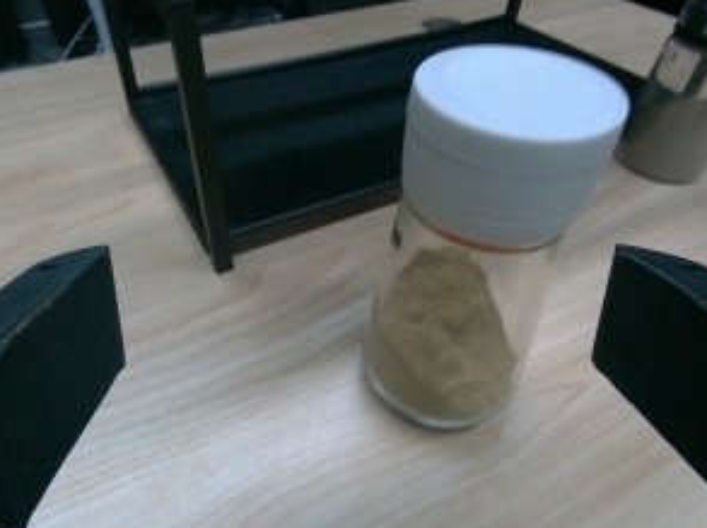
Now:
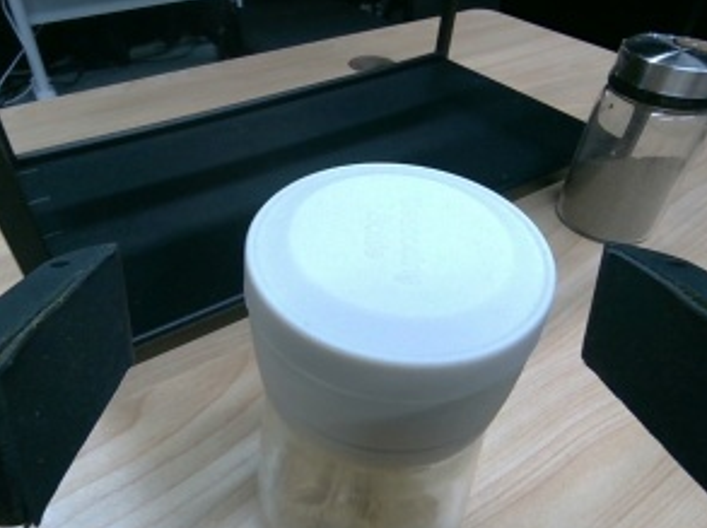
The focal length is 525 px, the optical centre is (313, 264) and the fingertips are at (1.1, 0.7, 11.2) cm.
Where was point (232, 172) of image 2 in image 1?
[324, 108]
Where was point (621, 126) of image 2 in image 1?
[683, 73]
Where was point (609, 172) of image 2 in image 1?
[669, 115]
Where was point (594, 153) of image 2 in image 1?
[655, 99]
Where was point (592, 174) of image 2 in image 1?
[652, 118]
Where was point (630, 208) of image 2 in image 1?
[686, 148]
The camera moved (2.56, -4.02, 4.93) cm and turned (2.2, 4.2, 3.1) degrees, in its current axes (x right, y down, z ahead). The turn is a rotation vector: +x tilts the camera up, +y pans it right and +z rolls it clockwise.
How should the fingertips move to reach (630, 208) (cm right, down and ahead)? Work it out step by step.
Match in image 1: (686, 148)
Lens distortion: small
Corrected for the turn = (686, 148) rotated by (-2.2, -4.2, -3.1) degrees = (622, 156)
Shift in y = 156 − 208 = -52 px
Pixels from centre = 156 − 264 = -108 px
Depth = (focal length × move down − pixels from centre × move ahead) / shift = (525 × (-4.02) − (-108) × 4.93) / (-52) = (-2110.5 − (-532.44)) / (-52) = -1578.06 / (-52) = 30.3 cm
Right of the camera ≈ 18.5 cm
Down from the camera ≈ -3.3 cm
Offset = (right, down, depth) − fingertips = (18.5, -3.3, 30.3) − (1.1, 0.7, 11.2) = (17.4, -4.0, 19.1) cm
Between the fingers? no
